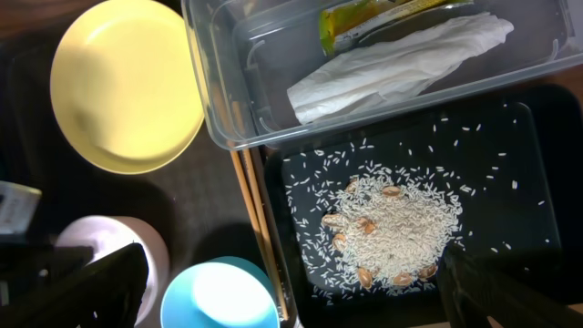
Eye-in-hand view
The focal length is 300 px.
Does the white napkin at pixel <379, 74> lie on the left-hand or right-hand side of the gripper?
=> right
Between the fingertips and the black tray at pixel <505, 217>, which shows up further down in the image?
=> the fingertips
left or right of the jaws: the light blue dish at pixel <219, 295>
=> left
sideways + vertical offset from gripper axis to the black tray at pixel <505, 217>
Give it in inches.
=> 8.2 in to the right and 3.7 in down
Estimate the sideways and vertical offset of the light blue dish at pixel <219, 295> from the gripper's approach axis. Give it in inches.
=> 3.1 in to the left and 7.9 in down
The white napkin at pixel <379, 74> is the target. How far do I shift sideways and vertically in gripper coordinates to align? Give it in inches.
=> 3.2 in to the right and 1.3 in up
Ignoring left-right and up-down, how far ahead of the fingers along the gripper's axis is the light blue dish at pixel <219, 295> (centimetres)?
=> around 16.6 cm
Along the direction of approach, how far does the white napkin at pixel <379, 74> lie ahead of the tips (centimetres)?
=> around 20.5 cm
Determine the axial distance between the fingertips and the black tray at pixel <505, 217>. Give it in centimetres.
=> around 16.7 cm
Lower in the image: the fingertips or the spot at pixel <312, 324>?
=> the spot at pixel <312, 324>
